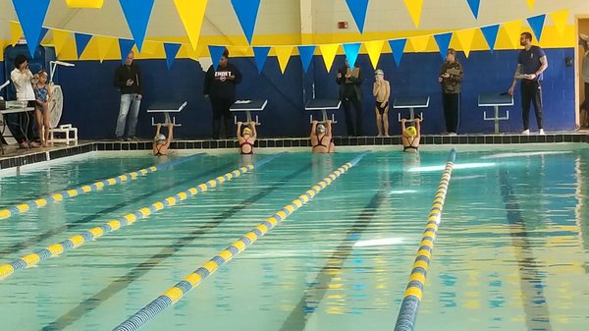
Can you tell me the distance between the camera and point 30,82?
15227 mm

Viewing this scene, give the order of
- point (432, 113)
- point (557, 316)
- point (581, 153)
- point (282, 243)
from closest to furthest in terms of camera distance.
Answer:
point (557, 316), point (282, 243), point (581, 153), point (432, 113)

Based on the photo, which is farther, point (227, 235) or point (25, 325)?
point (227, 235)

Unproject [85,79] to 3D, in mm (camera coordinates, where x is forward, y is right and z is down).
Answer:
(18438, -3317, -1374)

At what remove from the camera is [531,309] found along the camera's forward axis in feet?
17.5

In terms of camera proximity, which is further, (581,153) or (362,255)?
(581,153)

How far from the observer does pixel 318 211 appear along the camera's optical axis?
30.4 feet

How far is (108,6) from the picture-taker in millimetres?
18328

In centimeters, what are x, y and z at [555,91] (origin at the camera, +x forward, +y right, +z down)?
(1752, 394, -111)

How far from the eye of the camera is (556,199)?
31.5 feet

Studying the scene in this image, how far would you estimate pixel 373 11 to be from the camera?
17.9m

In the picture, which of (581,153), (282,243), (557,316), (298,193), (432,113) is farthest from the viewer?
(432,113)

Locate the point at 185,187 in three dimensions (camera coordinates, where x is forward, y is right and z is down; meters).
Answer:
(11.66, -1.10, 0.22)

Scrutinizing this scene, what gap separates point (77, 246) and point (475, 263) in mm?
2656

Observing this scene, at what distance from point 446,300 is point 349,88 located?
11.7 m

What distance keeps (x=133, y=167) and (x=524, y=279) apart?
350 inches

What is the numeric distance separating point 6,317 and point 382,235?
3073mm

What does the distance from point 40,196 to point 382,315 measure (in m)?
6.00

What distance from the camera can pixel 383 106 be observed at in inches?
684

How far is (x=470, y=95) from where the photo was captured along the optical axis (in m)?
17.8

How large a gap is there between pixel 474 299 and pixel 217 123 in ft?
39.3

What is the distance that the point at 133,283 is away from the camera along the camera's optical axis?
20.6 ft
